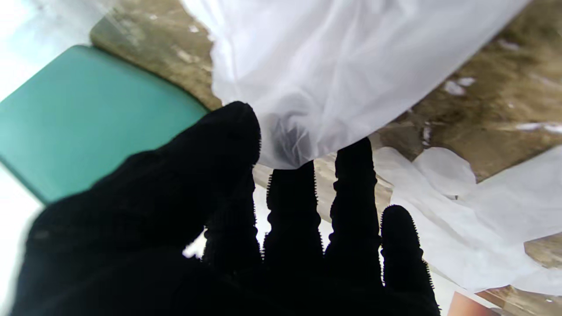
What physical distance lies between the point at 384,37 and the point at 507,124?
5.7 cm

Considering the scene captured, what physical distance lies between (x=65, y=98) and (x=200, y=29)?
8.42 inches

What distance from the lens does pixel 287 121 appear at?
127 mm

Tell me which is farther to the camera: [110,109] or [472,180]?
[110,109]

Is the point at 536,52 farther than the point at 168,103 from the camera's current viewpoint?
No

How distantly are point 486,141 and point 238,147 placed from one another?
10.4 centimetres

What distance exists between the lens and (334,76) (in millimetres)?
106

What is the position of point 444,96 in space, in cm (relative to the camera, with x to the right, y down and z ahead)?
(6.2, -2.5, 9.2)

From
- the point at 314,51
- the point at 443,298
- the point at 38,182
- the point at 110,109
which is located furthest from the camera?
the point at 443,298

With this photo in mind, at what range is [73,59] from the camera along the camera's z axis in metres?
0.28

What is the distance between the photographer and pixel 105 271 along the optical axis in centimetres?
4.7

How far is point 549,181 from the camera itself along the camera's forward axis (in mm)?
100

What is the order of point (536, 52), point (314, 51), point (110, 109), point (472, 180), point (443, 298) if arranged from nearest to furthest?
1. point (536, 52)
2. point (314, 51)
3. point (472, 180)
4. point (110, 109)
5. point (443, 298)

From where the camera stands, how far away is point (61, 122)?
0.24m

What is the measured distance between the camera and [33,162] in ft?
0.70

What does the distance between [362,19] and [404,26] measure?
14 millimetres

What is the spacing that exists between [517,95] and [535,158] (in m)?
0.04

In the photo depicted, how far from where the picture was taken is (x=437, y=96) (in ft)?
0.31

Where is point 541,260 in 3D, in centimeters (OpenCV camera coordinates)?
(17.1, 6.5, 15.6)

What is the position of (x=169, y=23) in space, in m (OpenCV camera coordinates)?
(-0.075, -0.091, 0.156)

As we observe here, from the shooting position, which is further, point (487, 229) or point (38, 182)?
point (38, 182)

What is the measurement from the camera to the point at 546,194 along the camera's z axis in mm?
107

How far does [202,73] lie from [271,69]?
3.72 inches
